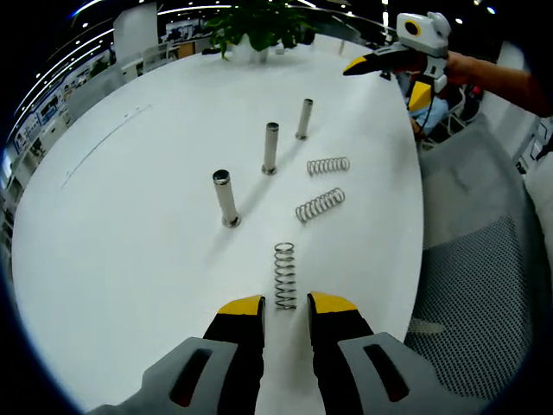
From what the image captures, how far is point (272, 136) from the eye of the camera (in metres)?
0.159

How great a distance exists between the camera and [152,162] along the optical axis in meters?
0.197

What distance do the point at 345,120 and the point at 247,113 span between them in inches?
6.93

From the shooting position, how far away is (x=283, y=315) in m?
0.125

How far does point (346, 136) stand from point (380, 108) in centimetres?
24.2

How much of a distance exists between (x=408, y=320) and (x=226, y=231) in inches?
7.77

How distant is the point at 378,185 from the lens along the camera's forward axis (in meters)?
0.213

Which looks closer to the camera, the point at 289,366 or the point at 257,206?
the point at 289,366

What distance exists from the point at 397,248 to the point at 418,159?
0.223 meters

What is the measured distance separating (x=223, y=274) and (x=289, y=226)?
2.89 inches

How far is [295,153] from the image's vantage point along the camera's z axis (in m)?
0.225

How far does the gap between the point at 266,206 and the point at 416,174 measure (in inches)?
9.90

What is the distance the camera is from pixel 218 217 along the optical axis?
0.165 metres

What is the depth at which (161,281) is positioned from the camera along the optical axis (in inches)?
4.90

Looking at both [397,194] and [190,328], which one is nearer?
[190,328]

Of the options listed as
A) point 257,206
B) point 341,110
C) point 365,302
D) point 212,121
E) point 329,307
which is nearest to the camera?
point 329,307

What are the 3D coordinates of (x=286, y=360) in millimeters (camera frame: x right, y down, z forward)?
(2, 113, 105)

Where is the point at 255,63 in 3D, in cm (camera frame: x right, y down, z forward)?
(-10.3, -53.4, 50.4)

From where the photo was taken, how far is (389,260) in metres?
0.158

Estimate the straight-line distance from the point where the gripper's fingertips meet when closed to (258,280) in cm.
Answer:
3.3

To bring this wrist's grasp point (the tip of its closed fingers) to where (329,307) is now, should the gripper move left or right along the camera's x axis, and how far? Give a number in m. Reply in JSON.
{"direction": "right", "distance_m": 0.021}

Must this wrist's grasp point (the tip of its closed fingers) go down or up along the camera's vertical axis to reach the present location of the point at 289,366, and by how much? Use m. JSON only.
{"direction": "down", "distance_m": 0.060}

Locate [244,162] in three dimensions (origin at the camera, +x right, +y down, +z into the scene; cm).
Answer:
(-4.7, -5.7, 20.8)

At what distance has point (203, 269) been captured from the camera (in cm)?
13.7

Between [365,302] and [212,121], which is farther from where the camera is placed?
[212,121]

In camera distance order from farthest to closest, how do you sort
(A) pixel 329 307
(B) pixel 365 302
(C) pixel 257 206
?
(C) pixel 257 206 > (B) pixel 365 302 > (A) pixel 329 307

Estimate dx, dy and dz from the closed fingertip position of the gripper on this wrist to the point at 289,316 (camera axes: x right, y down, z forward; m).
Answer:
(0.001, 0.023, 0.010)
